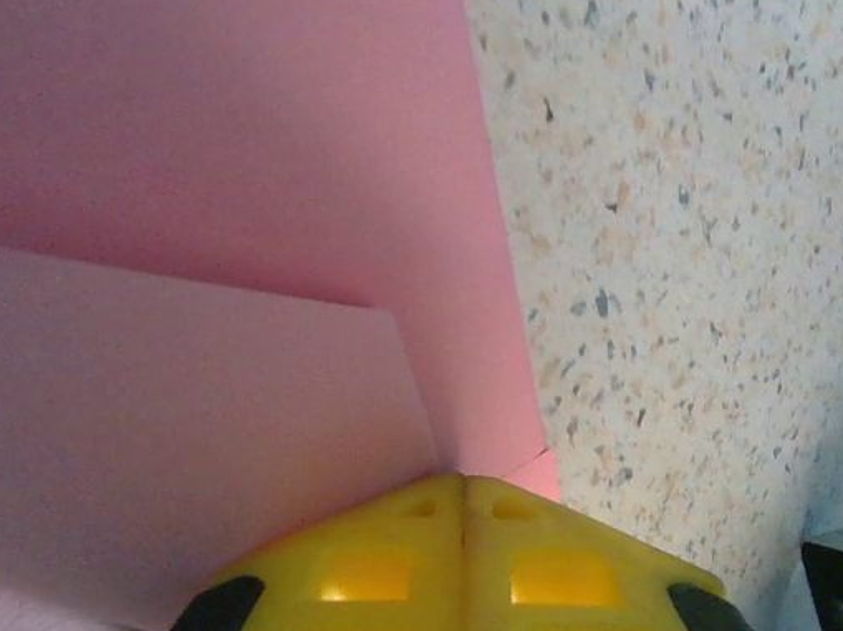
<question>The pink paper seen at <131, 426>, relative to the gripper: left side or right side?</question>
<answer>Hmm, left.</answer>
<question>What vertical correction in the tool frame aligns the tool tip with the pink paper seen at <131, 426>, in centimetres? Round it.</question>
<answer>It's 3 centimetres up.</answer>
